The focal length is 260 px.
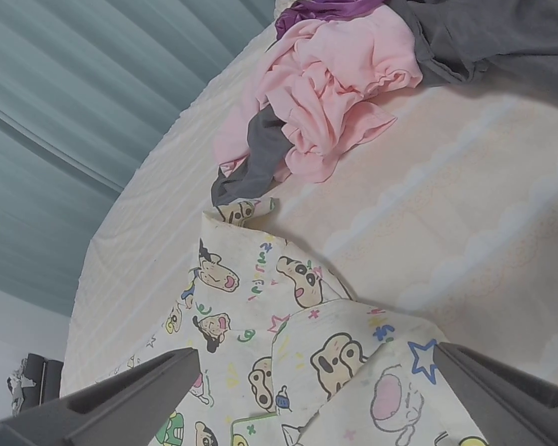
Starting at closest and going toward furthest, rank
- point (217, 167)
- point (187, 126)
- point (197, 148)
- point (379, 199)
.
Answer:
point (379, 199), point (217, 167), point (197, 148), point (187, 126)

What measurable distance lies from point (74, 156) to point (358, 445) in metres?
1.74

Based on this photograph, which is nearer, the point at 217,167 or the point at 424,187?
the point at 424,187

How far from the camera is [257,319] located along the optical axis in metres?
0.21

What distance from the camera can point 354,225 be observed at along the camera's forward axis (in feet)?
0.69

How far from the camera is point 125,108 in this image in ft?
3.92

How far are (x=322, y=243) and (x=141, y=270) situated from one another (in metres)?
0.44

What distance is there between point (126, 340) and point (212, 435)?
1.030 feet

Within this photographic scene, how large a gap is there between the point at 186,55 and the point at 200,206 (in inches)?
43.48

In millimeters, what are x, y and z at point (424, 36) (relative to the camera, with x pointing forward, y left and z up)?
(176, -124, 166)

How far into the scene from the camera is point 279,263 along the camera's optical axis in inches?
8.47

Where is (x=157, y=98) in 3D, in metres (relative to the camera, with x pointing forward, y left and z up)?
(1.213, 0.640, 0.638)

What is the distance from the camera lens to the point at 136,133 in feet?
4.26

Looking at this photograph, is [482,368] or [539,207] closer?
[482,368]

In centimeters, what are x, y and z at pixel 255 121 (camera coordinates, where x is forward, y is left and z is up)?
(27.2, 2.7, 11.0)

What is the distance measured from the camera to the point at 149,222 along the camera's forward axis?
0.61 m

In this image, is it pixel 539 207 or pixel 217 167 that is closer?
pixel 539 207

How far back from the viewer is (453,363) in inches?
2.66

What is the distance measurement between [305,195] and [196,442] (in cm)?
28.1

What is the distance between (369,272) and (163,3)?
4.696 ft

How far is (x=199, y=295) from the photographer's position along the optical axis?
26.0cm

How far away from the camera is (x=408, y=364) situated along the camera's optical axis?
5.28 inches

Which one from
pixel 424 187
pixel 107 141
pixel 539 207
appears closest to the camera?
pixel 539 207
